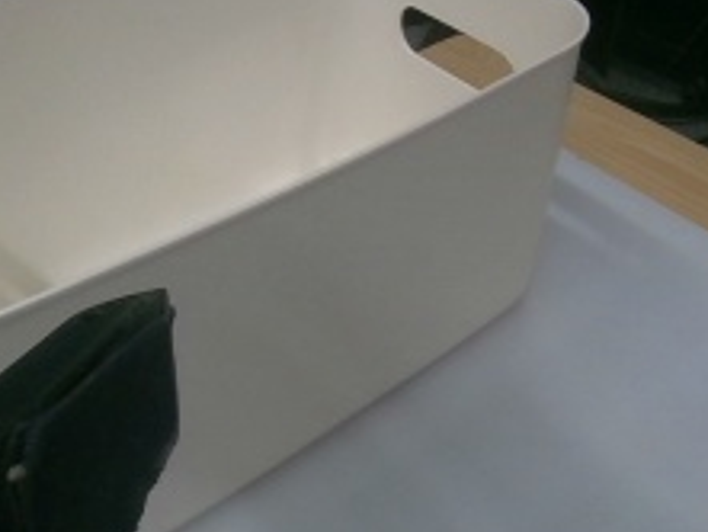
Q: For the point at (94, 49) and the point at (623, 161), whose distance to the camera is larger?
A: The point at (623, 161)
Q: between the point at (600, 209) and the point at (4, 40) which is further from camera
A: The point at (600, 209)
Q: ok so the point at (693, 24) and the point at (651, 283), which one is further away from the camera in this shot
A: The point at (693, 24)
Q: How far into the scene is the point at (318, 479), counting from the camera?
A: 0.290m
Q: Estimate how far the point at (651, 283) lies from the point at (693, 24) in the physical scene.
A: 1.217m
